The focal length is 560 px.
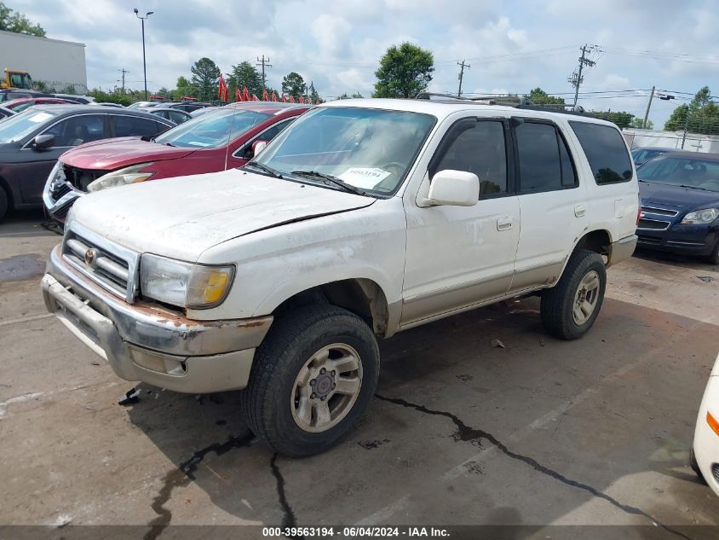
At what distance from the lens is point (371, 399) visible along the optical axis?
357 centimetres

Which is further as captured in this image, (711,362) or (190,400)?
(711,362)

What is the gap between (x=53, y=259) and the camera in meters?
3.42

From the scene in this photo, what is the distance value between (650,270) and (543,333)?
3967mm

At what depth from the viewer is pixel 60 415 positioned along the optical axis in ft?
11.2

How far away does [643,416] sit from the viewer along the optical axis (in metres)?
3.92

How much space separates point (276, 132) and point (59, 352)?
3.91 metres

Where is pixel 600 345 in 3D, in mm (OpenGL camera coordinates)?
(2220, -699, -5158)

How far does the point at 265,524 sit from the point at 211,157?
4.87m

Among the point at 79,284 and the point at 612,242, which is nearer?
the point at 79,284

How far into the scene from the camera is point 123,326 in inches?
106

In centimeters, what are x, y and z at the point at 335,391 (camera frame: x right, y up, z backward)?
(-14, -70, -320)

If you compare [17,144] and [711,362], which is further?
[17,144]

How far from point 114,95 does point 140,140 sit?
50.0 meters

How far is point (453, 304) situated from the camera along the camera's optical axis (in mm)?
3869

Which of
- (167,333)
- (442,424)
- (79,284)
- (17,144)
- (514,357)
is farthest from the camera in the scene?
(17,144)

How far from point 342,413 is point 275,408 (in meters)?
0.52

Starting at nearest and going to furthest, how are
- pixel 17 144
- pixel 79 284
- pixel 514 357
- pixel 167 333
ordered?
pixel 167 333
pixel 79 284
pixel 514 357
pixel 17 144

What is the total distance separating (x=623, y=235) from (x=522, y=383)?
6.73 ft

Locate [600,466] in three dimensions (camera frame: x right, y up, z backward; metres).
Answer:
(1.42, -1.15, -3.29)

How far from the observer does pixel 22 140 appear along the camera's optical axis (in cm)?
801

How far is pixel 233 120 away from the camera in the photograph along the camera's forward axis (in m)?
7.29

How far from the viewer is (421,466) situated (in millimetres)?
3166
